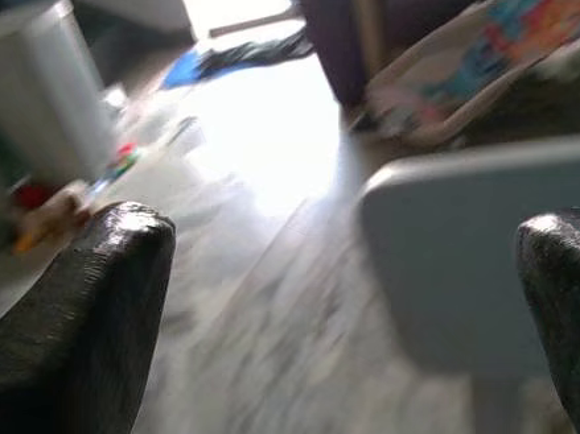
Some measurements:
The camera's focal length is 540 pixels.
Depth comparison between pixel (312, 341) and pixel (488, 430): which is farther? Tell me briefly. Pixel (312, 341).
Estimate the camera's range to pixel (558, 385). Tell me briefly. Looks like 8.9 cm.
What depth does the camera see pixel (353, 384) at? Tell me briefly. That's 97.5 cm.
